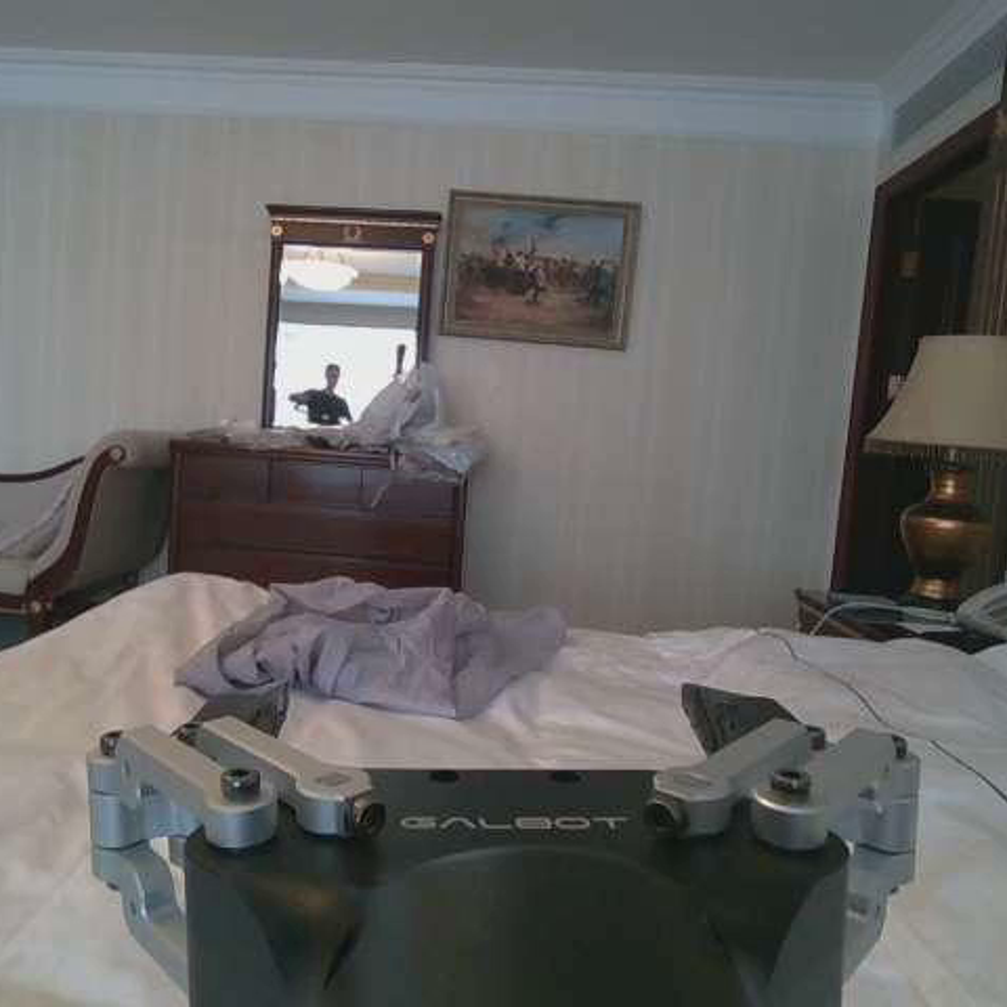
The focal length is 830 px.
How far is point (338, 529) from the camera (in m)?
3.159
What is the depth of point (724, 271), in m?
3.433
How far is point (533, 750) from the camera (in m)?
0.972
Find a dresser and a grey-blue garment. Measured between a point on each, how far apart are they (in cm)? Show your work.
Dresser: at (294, 515), depth ~ 316.8 cm
Grey-blue garment: at (410, 649), depth ~ 115.4 cm
Difference in the image plane ~ 55.8 cm
Depth difference = 316.8 - 115.4 = 201.4 cm
Total distance = sqrt(difference in the image plane**2 + depth difference**2) = sqrt(55.8**2 + 201.4**2) = 209.0 cm
